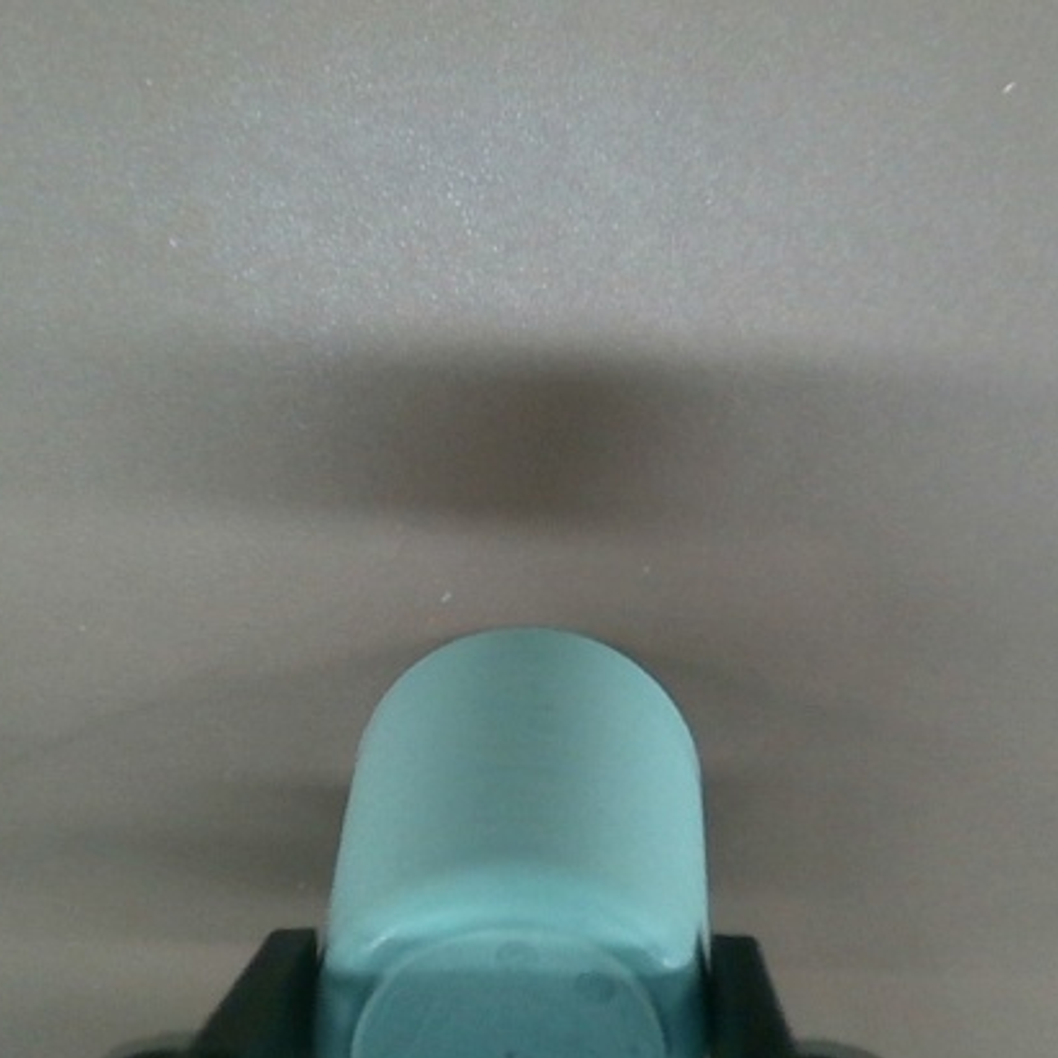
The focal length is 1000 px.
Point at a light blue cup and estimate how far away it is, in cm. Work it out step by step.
Position in the image: (513, 1010)
Opposite edges: (330, 911), (706, 919)
Size in pixels = √((706 - 330)² + (919 - 911)²) = 376 px
Physical size ≈ 5.5 cm
Depth = focal length × physical size / size in pixels = 1000 × 5.5 / 376 = 14.6 cm
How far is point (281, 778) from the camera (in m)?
0.21
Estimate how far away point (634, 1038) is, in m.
0.14
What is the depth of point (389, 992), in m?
0.14
